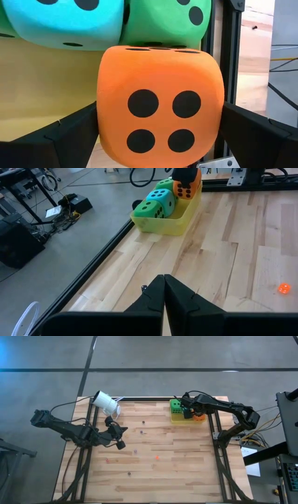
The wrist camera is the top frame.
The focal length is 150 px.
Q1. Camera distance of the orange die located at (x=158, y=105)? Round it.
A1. 9 centimeters

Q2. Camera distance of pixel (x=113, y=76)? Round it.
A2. 9 centimeters

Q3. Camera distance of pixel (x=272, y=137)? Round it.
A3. 6 centimeters

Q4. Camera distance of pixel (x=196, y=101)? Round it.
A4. 9 centimeters

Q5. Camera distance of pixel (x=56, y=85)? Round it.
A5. 18 centimeters

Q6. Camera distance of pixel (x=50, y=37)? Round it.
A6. 12 centimeters

